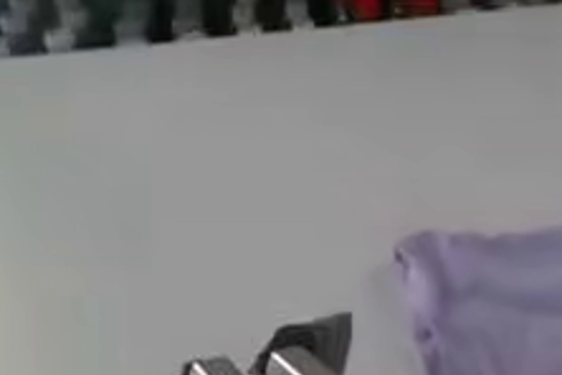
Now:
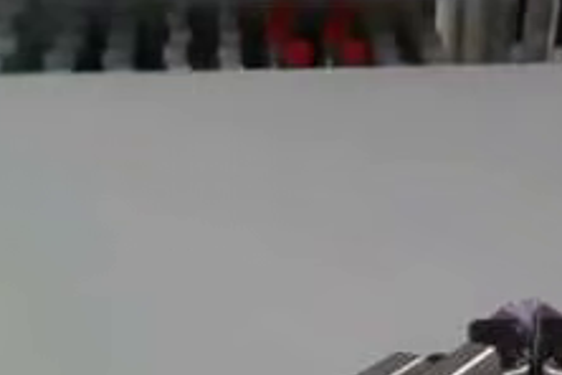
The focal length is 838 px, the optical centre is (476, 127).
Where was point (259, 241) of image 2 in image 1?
[391, 207]
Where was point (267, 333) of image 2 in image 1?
[419, 305]
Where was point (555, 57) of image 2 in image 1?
out of view
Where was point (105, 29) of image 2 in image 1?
out of view
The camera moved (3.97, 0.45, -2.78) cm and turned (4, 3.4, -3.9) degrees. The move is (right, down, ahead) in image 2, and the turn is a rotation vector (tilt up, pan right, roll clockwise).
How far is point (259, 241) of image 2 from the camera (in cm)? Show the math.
In image 1: (391, 207)
Lens distortion: small
Without the rotation = (391, 207) rotated by (-4, -3.4, 3.9) degrees = (332, 260)
Disparity in x = 332 − 259 = 73 px
Pixels from centre = 332 − 476 = -144 px
Depth = (focal length × move right − pixels from centre × move ahead) ÷ disparity = (838 × 3.97 − (-144) × (-2.78)) ÷ 73 = (3326.86 − 400.32) ÷ 73 = 2926.54 ÷ 73 = 40.1 cm
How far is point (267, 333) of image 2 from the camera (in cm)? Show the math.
In image 1: (419, 305)
Lens distortion: small
Without the rotation = (419, 305) rotated by (-4, -3.4, 3.9) degrees = (353, 362)
Disparity in x = 353 − 267 = 86 px
Pixels from centre = 353 − 476 = -123 px
Depth = (focal length × move right − pixels from centre × move ahead) ÷ disparity = (838 × 3.97 − (-123) × (-2.78)) ÷ 86 = (3326.86 − 341.94) ÷ 86 = 2984.92 ÷ 86 = 34.7 cm
